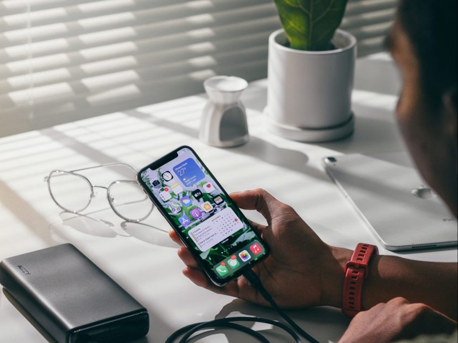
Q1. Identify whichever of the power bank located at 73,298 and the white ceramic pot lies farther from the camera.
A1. the white ceramic pot

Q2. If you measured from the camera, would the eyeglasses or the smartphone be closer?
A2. the smartphone

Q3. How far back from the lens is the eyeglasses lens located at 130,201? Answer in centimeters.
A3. 115.9 cm

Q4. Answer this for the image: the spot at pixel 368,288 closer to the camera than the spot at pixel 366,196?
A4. yes

